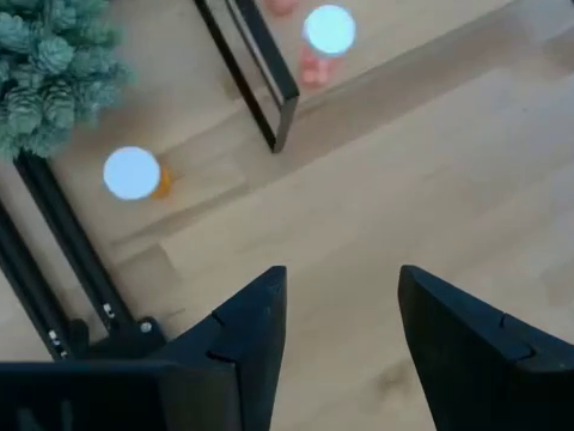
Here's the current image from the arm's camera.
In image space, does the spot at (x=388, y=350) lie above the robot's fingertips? no
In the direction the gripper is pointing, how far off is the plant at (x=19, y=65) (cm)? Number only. 18.3
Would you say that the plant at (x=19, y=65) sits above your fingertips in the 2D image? yes
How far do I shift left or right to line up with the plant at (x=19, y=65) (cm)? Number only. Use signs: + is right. -20.4
